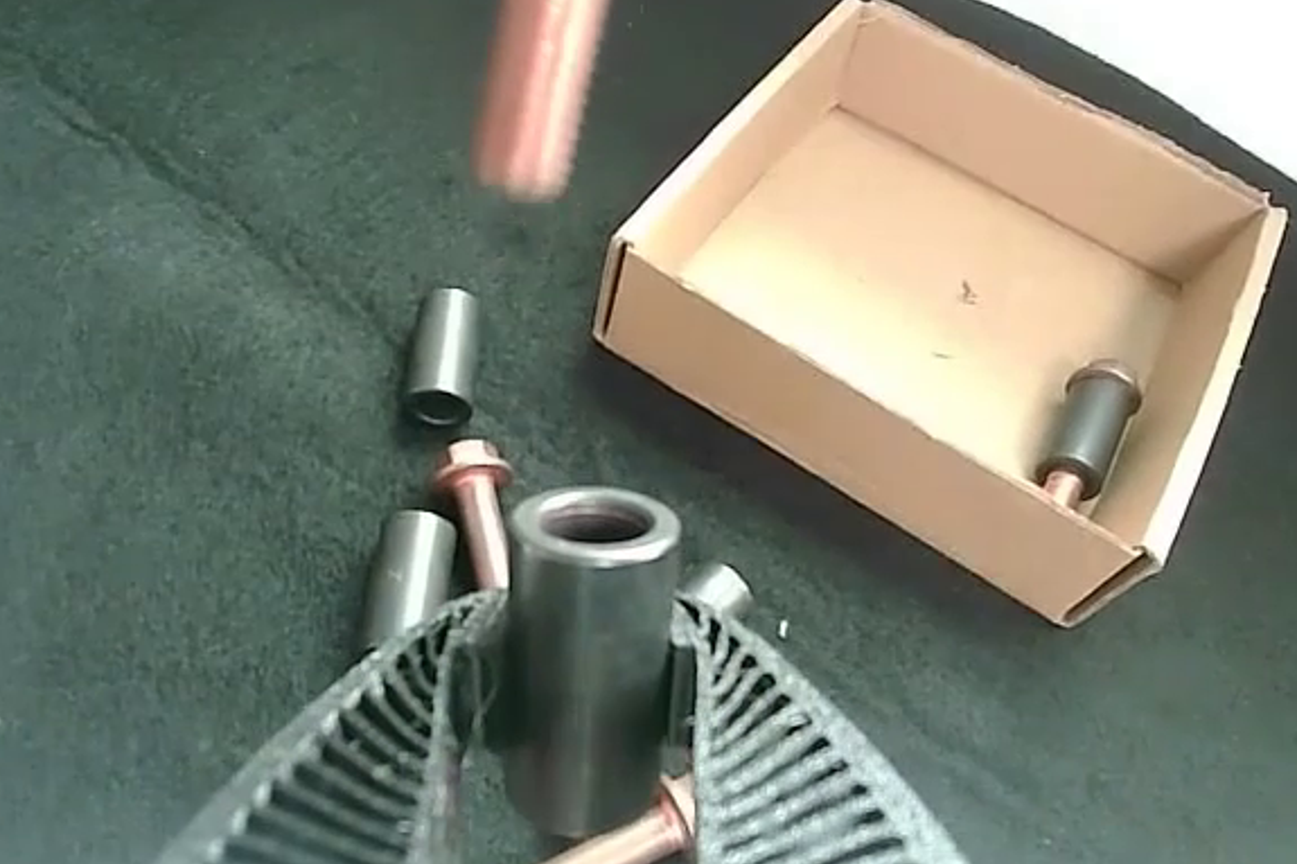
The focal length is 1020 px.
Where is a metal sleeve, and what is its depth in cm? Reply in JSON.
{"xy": [596, 551], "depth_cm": 10.9}
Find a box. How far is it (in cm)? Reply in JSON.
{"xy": [876, 271], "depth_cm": 31.8}
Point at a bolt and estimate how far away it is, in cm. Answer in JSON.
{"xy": [470, 472], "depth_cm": 25.0}
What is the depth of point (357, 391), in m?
0.271
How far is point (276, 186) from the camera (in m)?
0.303
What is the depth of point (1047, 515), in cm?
24.0
